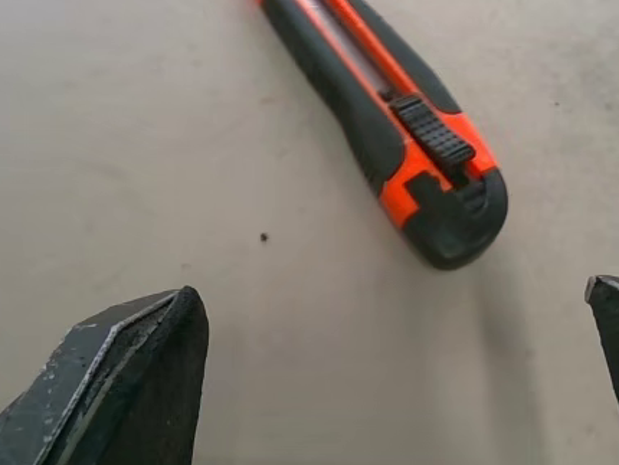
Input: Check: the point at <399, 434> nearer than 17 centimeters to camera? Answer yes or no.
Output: yes
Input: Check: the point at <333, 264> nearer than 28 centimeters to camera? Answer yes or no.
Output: yes
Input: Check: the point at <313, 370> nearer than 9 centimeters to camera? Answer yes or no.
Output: no
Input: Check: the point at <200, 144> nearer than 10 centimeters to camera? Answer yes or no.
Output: no
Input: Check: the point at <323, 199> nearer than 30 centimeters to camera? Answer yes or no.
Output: yes
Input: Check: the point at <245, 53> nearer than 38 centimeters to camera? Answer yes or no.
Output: yes
